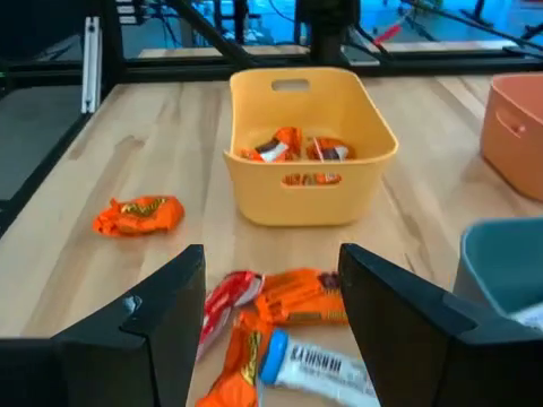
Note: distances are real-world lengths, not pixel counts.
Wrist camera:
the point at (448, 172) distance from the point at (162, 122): 363 mm
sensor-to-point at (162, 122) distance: 499 mm
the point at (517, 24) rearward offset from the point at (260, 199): 3321 mm
